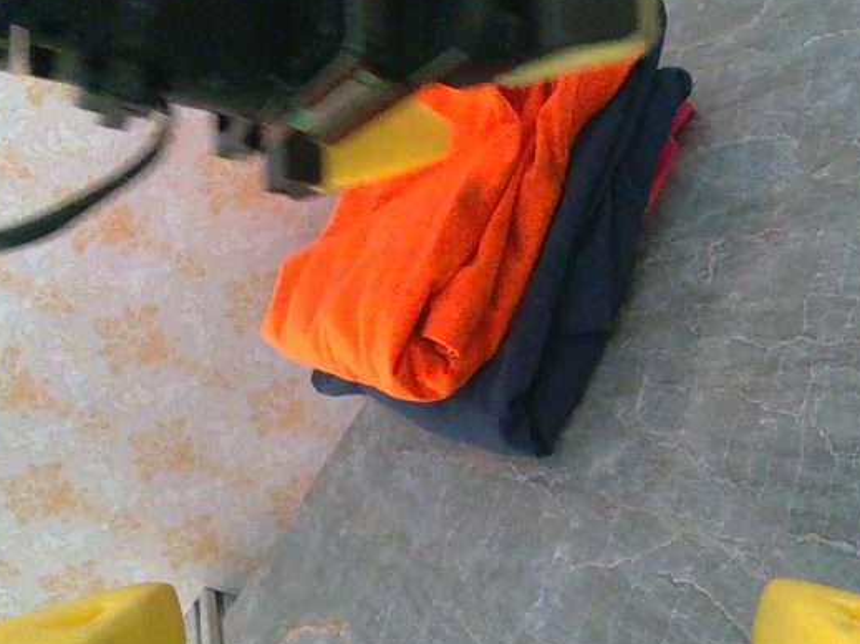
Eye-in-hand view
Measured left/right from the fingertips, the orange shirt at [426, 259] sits 18 mm to the left.
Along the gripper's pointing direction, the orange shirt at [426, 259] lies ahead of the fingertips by 209 mm.
